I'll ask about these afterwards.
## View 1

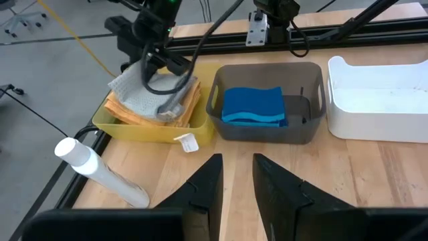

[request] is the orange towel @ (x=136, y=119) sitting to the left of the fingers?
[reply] Yes.
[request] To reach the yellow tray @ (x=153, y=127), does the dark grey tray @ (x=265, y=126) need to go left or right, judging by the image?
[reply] Left.
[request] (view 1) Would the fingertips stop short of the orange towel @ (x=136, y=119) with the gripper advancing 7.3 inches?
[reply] Yes.
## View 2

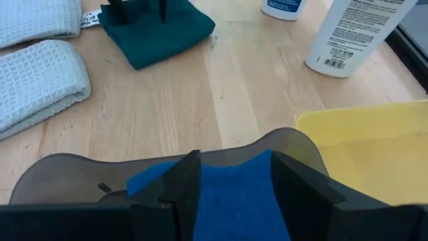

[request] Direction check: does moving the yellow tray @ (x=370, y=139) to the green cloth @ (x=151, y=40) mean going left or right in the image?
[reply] Left.
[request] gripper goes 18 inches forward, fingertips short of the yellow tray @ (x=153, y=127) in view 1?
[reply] No.
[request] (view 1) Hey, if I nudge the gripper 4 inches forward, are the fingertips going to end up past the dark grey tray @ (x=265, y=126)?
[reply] No.
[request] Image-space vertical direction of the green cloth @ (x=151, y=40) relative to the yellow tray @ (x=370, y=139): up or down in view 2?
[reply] Up.
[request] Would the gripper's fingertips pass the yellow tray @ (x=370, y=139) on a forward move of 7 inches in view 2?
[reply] Yes.
